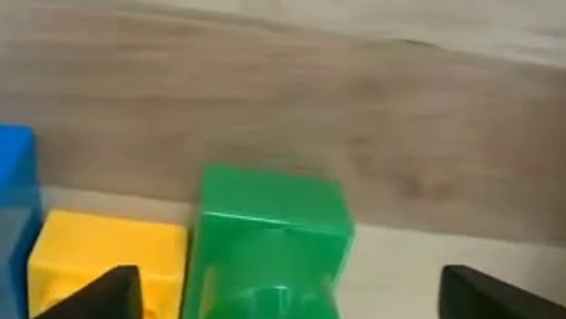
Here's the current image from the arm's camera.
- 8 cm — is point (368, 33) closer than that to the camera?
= No.
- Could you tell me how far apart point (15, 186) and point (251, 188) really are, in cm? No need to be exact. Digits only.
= 5
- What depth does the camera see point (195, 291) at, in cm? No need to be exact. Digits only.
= 12
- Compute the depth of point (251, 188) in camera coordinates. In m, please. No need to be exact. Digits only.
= 0.12
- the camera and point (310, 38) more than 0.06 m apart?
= Yes.
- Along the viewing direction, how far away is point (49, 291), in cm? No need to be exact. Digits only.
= 11
